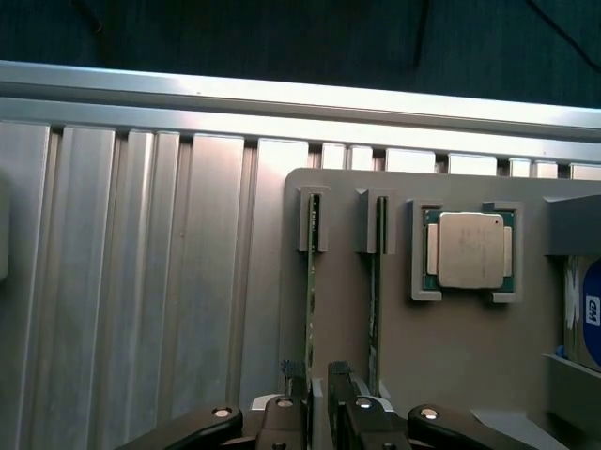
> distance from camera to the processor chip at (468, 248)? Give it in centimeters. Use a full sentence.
The scene depth at the processor chip at (468, 248) is 20.8 centimetres.
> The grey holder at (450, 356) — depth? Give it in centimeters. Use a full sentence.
Measured from the camera, the grey holder at (450, 356) is 21.8 centimetres away.
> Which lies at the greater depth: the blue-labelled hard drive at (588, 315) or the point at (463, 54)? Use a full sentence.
From the camera's viewpoint, the farther of the blue-labelled hard drive at (588, 315) and the point at (463, 54) is the point at (463, 54).
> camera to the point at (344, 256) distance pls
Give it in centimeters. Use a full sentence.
The point at (344, 256) has a depth from the camera of 22.0 centimetres.
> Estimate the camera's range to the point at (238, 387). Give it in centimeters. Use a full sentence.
The camera is separated from the point at (238, 387) by 22.0 centimetres.
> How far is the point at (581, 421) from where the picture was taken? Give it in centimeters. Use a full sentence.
The z-distance from the camera to the point at (581, 421) is 19.6 centimetres.
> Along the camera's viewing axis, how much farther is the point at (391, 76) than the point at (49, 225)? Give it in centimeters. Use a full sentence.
In this image, the point at (391, 76) is behind the point at (49, 225) by roughly 89.3 centimetres.
